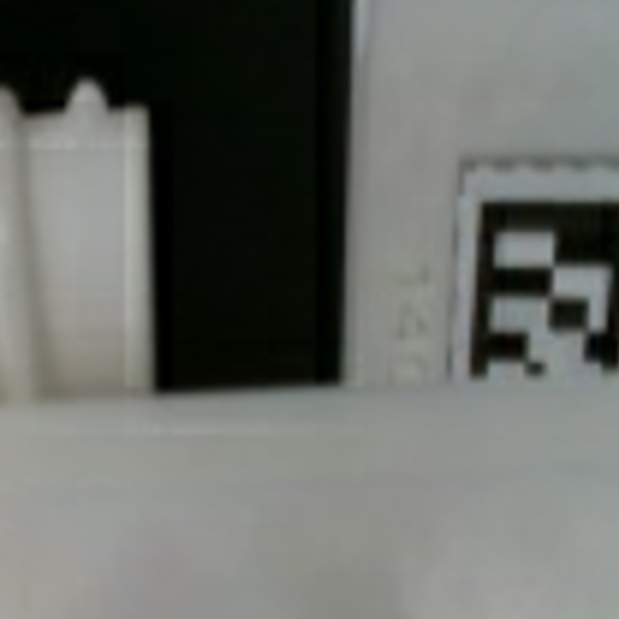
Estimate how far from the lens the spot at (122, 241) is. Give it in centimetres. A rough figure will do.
10cm or so.

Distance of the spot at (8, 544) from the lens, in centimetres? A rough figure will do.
Around 7cm.

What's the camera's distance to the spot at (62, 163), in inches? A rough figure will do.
Around 4in.

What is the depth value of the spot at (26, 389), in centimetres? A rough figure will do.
Somewhere near 10cm.

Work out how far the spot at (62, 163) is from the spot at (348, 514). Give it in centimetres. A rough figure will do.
I'd say 4cm.

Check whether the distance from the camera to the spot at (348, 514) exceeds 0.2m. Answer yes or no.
no

